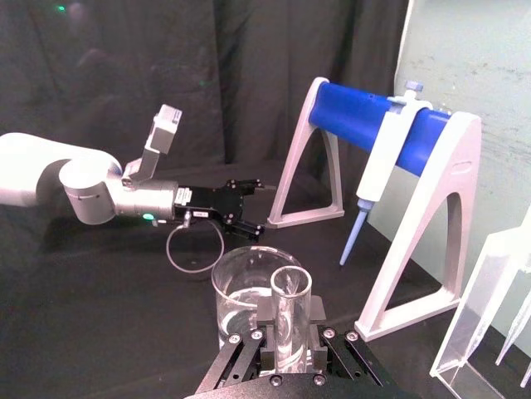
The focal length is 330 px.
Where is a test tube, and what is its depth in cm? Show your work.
Location: (290, 280)
Edges: (274, 319), (309, 319)
Apparent span = 309 - 274 = 35 px
Actual span: about 1.5 cm
Depth = focal length * actual span / apparent span = 330 * 1.5 / 35 = 14.1 cm
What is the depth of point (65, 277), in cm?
49.4
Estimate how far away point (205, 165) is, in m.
0.91
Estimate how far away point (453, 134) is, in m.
0.31
